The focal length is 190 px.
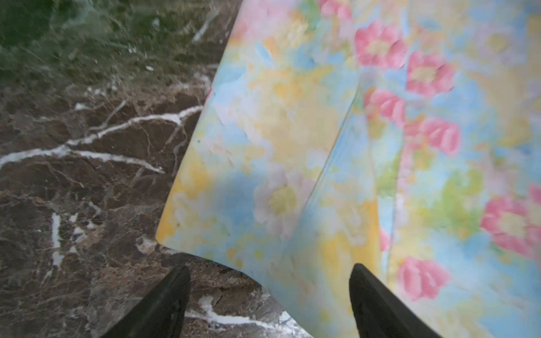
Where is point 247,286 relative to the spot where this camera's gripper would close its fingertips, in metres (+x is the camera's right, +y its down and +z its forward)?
(-0.015, 0.034, 0.052)

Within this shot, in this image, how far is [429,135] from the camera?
161 millimetres

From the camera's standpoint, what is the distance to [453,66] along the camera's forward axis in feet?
0.591

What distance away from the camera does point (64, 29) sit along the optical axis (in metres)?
0.190

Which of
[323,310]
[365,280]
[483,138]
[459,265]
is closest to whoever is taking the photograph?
[365,280]

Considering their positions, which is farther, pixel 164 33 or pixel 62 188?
pixel 164 33

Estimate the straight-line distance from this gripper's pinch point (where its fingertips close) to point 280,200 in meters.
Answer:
0.064

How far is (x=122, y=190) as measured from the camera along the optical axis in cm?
15.9

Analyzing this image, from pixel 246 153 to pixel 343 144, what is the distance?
7.9cm

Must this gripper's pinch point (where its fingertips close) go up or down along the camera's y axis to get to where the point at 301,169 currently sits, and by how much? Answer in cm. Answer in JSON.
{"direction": "up", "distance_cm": 5.0}

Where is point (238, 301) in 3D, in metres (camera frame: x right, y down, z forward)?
(-0.023, 0.094, 0.144)

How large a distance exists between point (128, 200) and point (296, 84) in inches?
6.65

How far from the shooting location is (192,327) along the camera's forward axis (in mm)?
140

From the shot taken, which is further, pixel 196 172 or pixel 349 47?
pixel 349 47

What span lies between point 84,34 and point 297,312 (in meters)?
0.301

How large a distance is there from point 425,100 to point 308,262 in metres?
0.166

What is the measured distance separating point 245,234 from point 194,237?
3.7 centimetres

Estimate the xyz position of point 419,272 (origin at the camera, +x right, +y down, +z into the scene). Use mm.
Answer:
(114, 73, 143)

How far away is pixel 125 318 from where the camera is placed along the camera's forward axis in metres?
0.064

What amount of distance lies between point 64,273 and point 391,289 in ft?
0.818

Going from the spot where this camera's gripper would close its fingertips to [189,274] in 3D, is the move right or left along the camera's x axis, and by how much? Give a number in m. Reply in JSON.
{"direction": "left", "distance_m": 0.040}

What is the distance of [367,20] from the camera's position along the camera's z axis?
184 mm

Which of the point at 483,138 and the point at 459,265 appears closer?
the point at 459,265

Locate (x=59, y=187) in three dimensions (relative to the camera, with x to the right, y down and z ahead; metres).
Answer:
(-0.176, 0.014, 0.159)

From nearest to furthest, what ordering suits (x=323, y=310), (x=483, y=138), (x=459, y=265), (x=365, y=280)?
(x=365, y=280)
(x=323, y=310)
(x=459, y=265)
(x=483, y=138)

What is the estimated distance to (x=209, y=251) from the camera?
0.460 feet

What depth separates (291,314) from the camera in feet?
0.412
